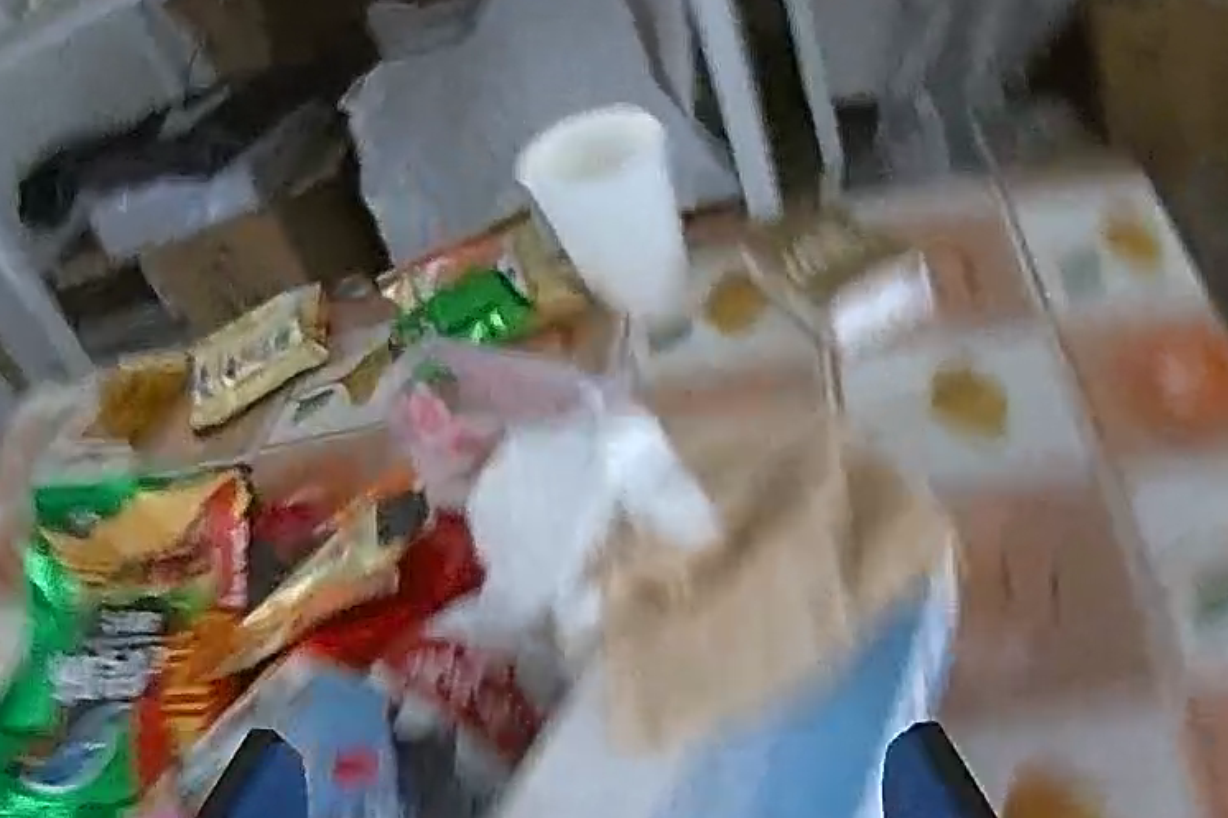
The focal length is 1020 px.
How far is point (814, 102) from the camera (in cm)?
145.2
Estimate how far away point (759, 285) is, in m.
0.48
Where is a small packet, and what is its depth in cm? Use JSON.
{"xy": [279, 339], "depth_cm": 57.6}
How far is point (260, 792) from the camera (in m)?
0.10
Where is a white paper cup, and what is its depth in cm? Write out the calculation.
Position in the image: (598, 176)
Opposite edges: (582, 113), (621, 312)
Apparent span = √((621 − 582)² + (312 − 113)²) = 203 px
True span ≈ 10.5 cm
Depth = focal length × true span ÷ apparent span = 1020 × 10.5 ÷ 203 = 52.8 cm
